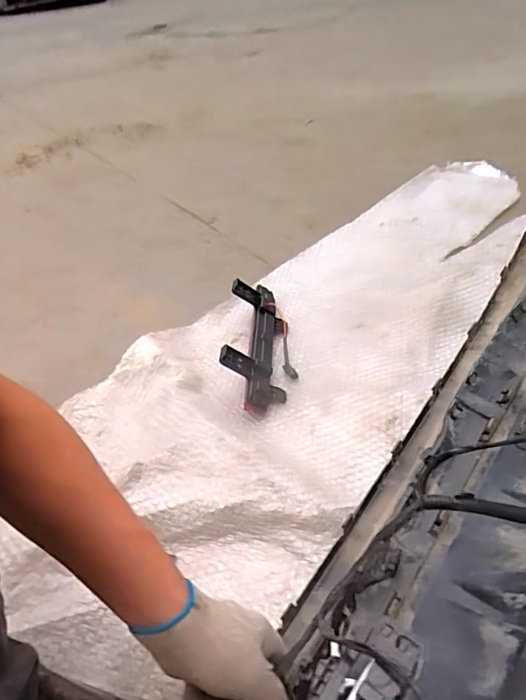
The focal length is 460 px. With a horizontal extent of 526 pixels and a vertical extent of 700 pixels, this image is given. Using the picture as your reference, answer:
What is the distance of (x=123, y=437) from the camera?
2.122 feet

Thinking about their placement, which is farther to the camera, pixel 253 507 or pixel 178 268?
pixel 178 268

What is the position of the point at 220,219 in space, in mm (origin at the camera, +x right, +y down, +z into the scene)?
(-106, -329, 1170)

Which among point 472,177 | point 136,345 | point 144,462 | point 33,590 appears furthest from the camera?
point 472,177

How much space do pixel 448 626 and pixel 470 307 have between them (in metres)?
0.526

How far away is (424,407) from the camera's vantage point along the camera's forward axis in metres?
0.632

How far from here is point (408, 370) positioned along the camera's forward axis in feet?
2.357

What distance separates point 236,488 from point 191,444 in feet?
0.289

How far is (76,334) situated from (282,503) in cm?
53.2

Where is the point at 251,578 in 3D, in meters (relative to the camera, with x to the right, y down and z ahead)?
(-0.013, 0.254, 0.514)

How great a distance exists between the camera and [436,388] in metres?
0.641

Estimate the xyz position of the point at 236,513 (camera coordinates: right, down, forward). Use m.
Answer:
(-0.031, 0.195, 0.550)

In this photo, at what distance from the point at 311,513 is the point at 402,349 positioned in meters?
0.337

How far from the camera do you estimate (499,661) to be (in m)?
0.401

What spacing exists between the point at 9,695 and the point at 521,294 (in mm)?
740

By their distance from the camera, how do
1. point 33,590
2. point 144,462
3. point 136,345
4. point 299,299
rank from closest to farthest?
point 33,590
point 144,462
point 136,345
point 299,299

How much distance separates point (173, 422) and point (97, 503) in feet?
0.971

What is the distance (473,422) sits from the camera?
594 millimetres

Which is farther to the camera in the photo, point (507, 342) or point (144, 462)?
point (507, 342)

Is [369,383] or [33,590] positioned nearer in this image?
[33,590]

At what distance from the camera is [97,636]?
0.478m

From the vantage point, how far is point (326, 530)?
1.760 ft

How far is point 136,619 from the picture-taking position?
13.74 inches
